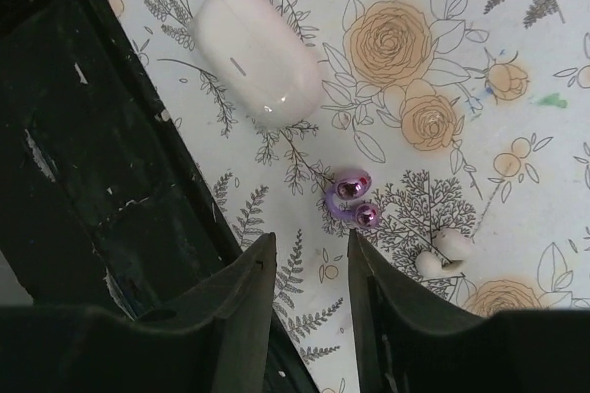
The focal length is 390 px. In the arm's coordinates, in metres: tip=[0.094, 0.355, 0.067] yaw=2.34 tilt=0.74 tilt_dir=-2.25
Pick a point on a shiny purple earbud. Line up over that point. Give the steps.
Shiny purple earbud: at (353, 184)
Where the gripper would land: (325, 214)
Offset right in the picture ≈ 0.015 m
Offset up in the picture ≈ 0.017 m
Picture right, in the arm's axes = (cos(yaw), sin(yaw)) = (cos(2.34), sin(2.34)) = (-0.696, 0.718)
Picture up, in the arm's axes = (-sin(yaw), cos(yaw)) = (-0.718, -0.696)
Move = offset right · picture right + offset up · picture up = 0.015 · (-0.696, 0.718) + 0.017 · (-0.718, -0.696) = (-0.023, -0.001) m
Goal = tip + move = (0.094, 0.355) + (-0.023, -0.001) = (0.071, 0.354) m
Length of the move = √((-0.023)² + (-0.001)²) = 0.023 m
Already lined up (within 0.02 m)? 0.023 ≥ 0.02, so no
